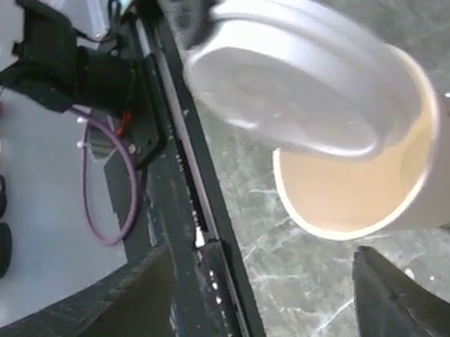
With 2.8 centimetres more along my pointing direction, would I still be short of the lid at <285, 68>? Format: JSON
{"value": true}
